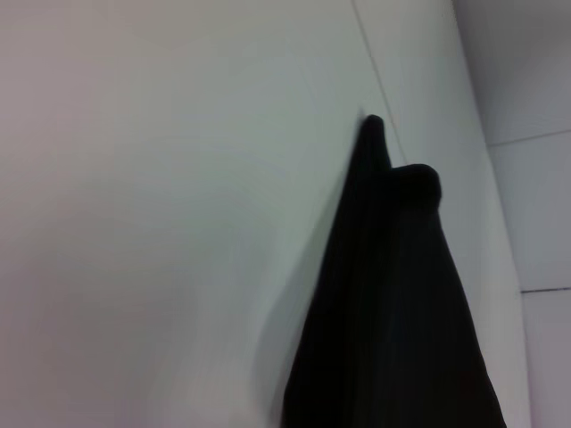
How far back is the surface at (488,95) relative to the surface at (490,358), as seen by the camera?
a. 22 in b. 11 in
b.
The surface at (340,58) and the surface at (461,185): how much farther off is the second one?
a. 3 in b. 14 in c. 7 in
b.
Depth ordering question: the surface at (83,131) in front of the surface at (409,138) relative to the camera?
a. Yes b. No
a.
